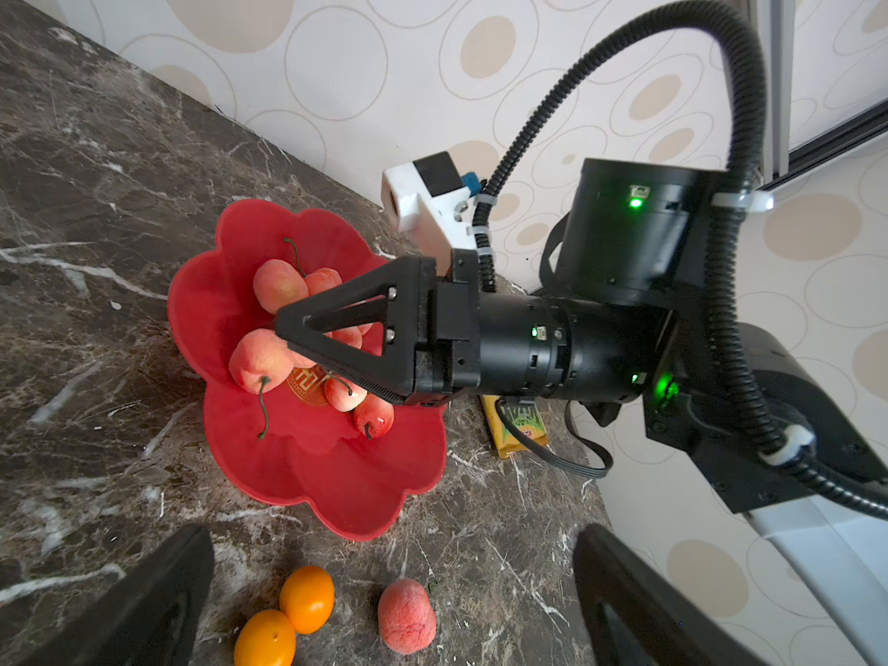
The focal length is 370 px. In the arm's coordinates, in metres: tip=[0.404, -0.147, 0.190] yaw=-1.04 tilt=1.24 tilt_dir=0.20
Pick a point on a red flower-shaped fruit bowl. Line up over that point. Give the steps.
Red flower-shaped fruit bowl: pixel (325, 479)
Where the gripper would land: (162, 589)
Error right in the picture ~ 0.083 m
Error up in the picture ~ 0.066 m
Picture right, in the arm's axes = (cos(yaw), sin(yaw)) = (cos(-1.04), sin(-1.04)) = (0.506, -0.862)
Picture up, in the arm's axes = (-sin(yaw), cos(yaw)) = (0.862, 0.506)
Move = error right * picture right + error up * picture up = 0.083 * (0.506, -0.862) + 0.066 * (0.862, 0.506) = (0.099, -0.038) m
New position = tip + move = (0.404, -0.147) + (0.099, -0.038) = (0.503, -0.185) m
Distance to move = sqrt(0.099**2 + (-0.038)**2) = 0.106 m
Lined up before moving (within 0.02 m)? 0.106 >= 0.02, so no
